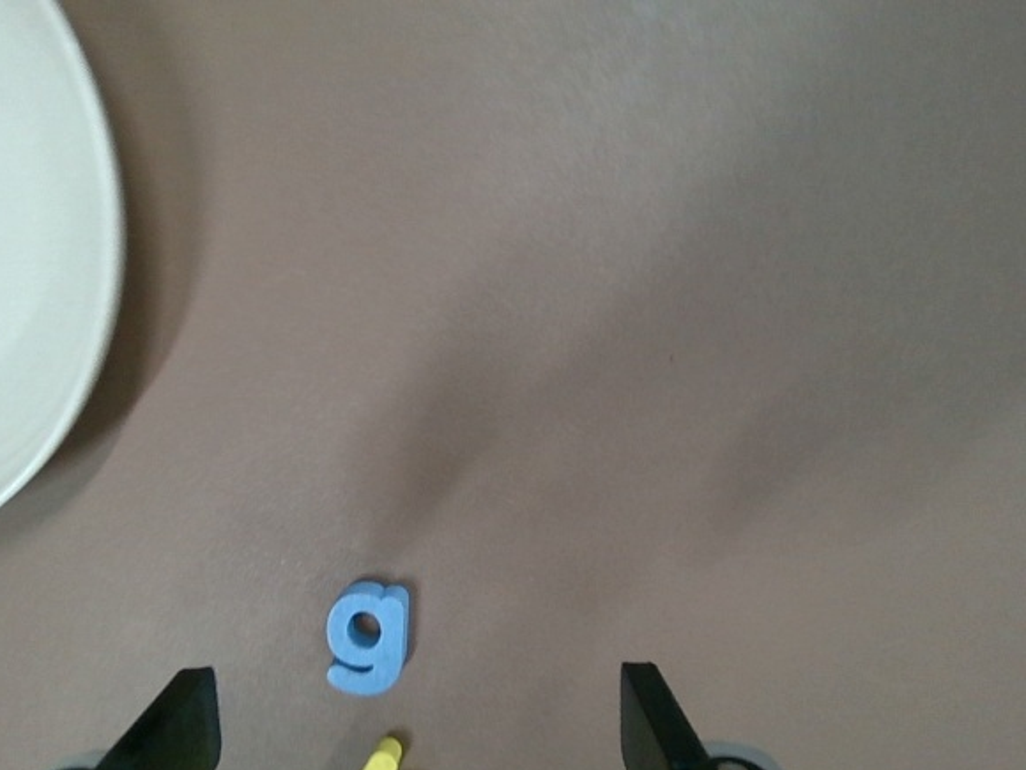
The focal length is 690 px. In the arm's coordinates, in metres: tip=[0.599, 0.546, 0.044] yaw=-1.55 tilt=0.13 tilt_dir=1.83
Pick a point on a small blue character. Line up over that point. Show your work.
Small blue character: pixel (367, 623)
Going straight down, the gripper lands at: (445, 605)
Offset right in the image: about -0.024 m
Offset up in the image: about -0.006 m
Image right, in the arm's axes = (cos(yaw), sin(yaw)) = (cos(-1.55), sin(-1.55)) = (0.021, -1.000)
Image up, in the arm's axes = (-sin(yaw), cos(yaw)) = (1.000, 0.021)
Move = offset right * image right + offset up * image up = -0.024 * (0.021, -1.000) + (-0.006) * (1.000, 0.021) = (-0.007, 0.024) m
Goal = tip + move = (0.599, 0.546) + (-0.007, 0.024) = (0.592, 0.570) m
Length of the move = sqrt((-0.007)^2 + 0.024^2) = 0.025 m
Lined up to begin with (within 0.02 m)? 0.025 >= 0.02, so no
